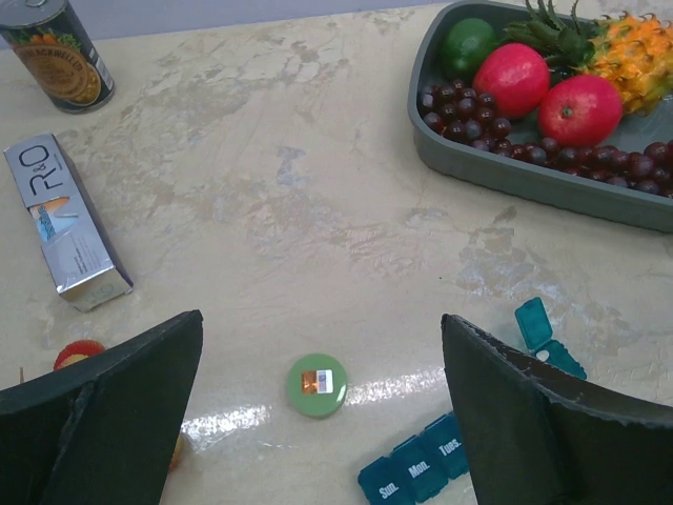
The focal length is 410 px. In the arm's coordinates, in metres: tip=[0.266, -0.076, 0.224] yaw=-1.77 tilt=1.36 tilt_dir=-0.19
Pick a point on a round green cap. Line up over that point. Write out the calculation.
Round green cap: pixel (317, 385)
Spot straight below the gripper: (330, 411)
Gap right in the image ≈ -0.011 m
Gap up in the image ≈ 0.019 m
Image right, in the arm's axes = (cos(yaw), sin(yaw)) = (cos(-1.77), sin(-1.77)) = (-0.198, -0.980)
Image up, in the arm's axes = (-sin(yaw), cos(yaw)) = (0.980, -0.198)
Move = gap right · image right + gap up · image up = -0.011 · (-0.198, -0.980) + 0.019 · (0.980, -0.198) = (0.021, 0.007) m
New position = tip + move = (0.266, -0.076) + (0.021, 0.007) = (0.287, -0.069) m
Distance to move = √(0.021² + 0.007²) = 0.022 m
Already lined up (within 0.02 m)? 0.022 ≥ 0.02, so no
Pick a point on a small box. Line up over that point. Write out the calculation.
Small box: pixel (63, 221)
Spot straight below the gripper: (330, 411)
Gap right in the image ≈ -0.241 m
Gap up in the image ≈ 0.154 m
Image right, in the arm's axes = (cos(yaw), sin(yaw)) = (cos(-1.77), sin(-1.77)) = (-0.198, -0.980)
Image up, in the arm's axes = (-sin(yaw), cos(yaw)) = (0.980, -0.198)
Move = gap right · image right + gap up · image up = -0.241 · (-0.198, -0.980) + 0.154 · (0.980, -0.198) = (0.199, 0.206) m
New position = tip + move = (0.266, -0.076) + (0.199, 0.206) = (0.465, 0.130) m
Distance to move = √(0.199² + 0.206²) = 0.286 m
Already lined up (within 0.02 m)? 0.286 ≥ 0.02, so no
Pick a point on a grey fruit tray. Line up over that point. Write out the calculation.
Grey fruit tray: pixel (526, 184)
Spot straight below the gripper: (330, 411)
Gap right in the image ≈ 0.191 m
Gap up in the image ≈ 0.209 m
Image right, in the arm's axes = (cos(yaw), sin(yaw)) = (cos(-1.77), sin(-1.77)) = (-0.198, -0.980)
Image up, in the arm's axes = (-sin(yaw), cos(yaw)) = (0.980, -0.198)
Move = gap right · image right + gap up · image up = 0.191 · (-0.198, -0.980) + 0.209 · (0.980, -0.198) = (0.167, -0.229) m
New position = tip + move = (0.266, -0.076) + (0.167, -0.229) = (0.433, -0.305) m
Distance to move = √(0.167² + (-0.229)²) = 0.283 m
Already lined up (within 0.02 m)? 0.283 ≥ 0.02, so no
